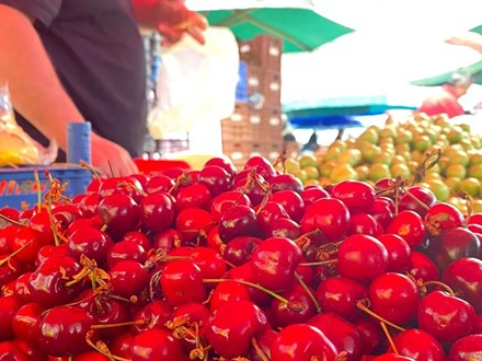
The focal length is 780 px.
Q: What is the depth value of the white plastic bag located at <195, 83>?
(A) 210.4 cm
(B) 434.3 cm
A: (A) 210.4 cm
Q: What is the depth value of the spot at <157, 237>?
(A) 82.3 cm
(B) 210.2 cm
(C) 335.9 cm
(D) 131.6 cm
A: (A) 82.3 cm
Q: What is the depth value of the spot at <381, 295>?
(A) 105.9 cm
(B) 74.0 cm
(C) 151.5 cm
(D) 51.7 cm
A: (B) 74.0 cm
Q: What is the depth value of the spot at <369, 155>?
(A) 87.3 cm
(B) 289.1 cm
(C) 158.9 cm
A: (C) 158.9 cm
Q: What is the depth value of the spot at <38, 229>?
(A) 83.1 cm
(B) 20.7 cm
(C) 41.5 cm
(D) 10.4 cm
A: (A) 83.1 cm
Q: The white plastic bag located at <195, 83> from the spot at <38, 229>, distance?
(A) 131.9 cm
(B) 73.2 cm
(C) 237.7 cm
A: (A) 131.9 cm
